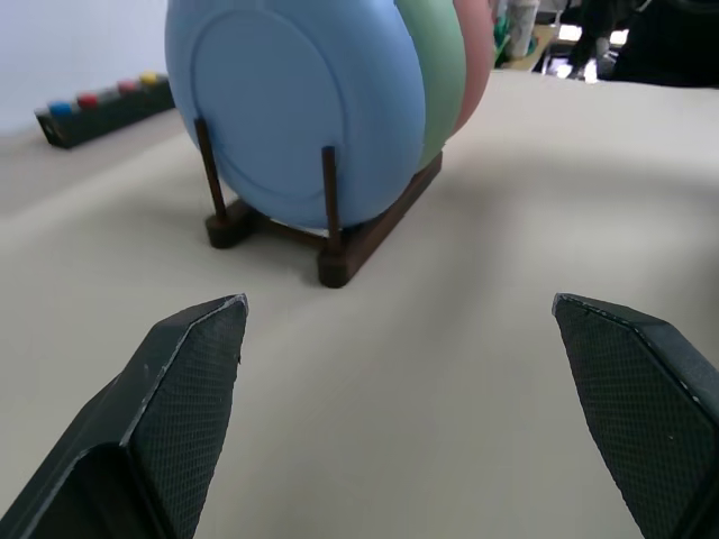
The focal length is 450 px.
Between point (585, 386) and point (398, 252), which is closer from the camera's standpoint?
point (585, 386)

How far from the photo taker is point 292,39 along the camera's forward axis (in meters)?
0.229

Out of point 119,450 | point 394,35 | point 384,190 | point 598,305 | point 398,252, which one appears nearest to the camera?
point 119,450

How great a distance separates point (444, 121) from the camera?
0.313 m

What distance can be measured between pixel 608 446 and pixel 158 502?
0.077 metres

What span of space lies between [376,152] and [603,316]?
190 millimetres

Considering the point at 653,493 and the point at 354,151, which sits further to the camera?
the point at 354,151

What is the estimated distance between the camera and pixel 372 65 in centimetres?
22.5

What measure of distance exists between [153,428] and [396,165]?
0.222 metres

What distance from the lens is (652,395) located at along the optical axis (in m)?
0.068

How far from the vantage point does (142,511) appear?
0.060m

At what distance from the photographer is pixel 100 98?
53.2 cm

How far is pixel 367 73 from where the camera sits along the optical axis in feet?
0.744

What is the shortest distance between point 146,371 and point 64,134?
0.561 m

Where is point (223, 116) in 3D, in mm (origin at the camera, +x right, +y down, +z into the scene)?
(-89, -103, 288)

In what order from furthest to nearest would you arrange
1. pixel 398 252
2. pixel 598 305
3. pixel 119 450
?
1. pixel 398 252
2. pixel 598 305
3. pixel 119 450

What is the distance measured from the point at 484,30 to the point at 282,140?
7.66 inches

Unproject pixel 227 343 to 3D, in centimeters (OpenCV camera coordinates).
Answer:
(-2.7, 1.4, 9.0)

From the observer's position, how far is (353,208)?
11.24 inches

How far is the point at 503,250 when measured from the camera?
0.336 meters

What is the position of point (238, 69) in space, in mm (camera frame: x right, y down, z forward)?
(-71, -120, 258)

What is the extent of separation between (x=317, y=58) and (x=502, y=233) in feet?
0.663

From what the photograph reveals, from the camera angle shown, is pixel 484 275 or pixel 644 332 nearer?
pixel 644 332
